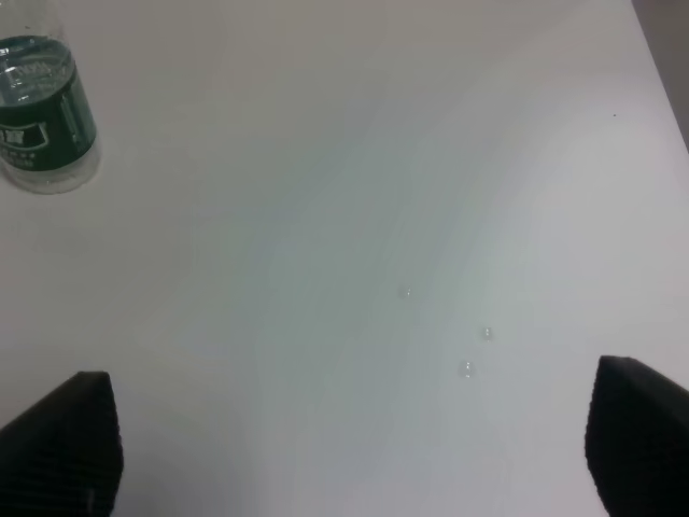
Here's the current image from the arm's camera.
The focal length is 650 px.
**Estimate depth: the surface at (581, 261).
Options: 422 mm | 195 mm | 1975 mm | 912 mm**
422 mm

**Identify the one closer to the camera: the surface at (453, 278) or the surface at (197, 464).
Options: the surface at (453, 278) | the surface at (197, 464)**
the surface at (197, 464)

**Can you measure the surface at (263, 102) to the surface at (367, 66)?
Options: 94 mm | 199 mm | 892 mm | 421 mm**
94 mm

**Check if the surface at (111, 321) is closer to camera than the surface at (263, 102).
Options: Yes | No**
Yes

**Is it the surface at (367, 66) or the surface at (62, 312) that's closer to the camera?
Options: the surface at (367, 66) | the surface at (62, 312)**
the surface at (62, 312)

**Give me the direct distance from the surface at (453, 278) to the surface at (62, 312).
Options: 464 mm | 229 mm**
229 mm

**So how far is the surface at (111, 321) from the surface at (197, 464)?
Options: 99 mm | 173 mm | 57 mm | 302 mm**
99 mm

